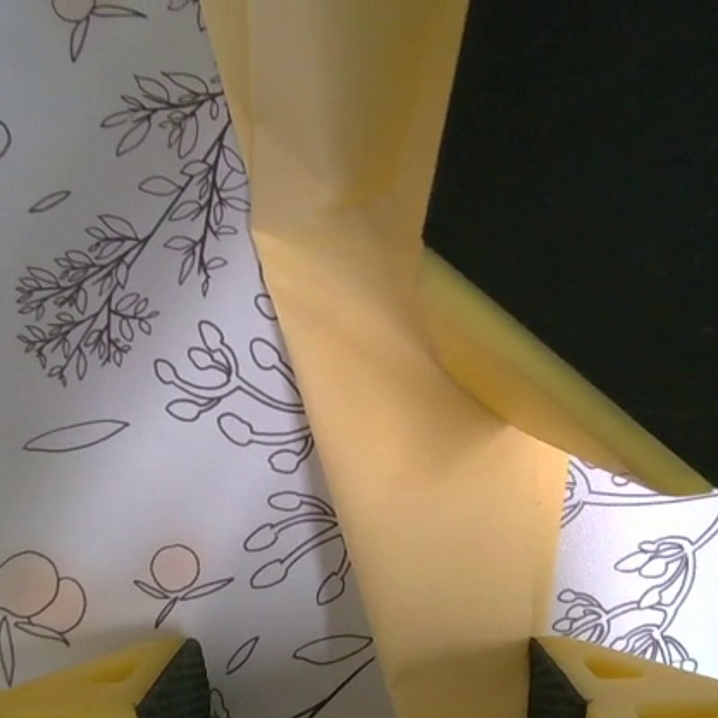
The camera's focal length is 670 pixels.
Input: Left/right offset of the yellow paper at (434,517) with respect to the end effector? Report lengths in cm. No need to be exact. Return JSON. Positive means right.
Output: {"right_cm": 1}
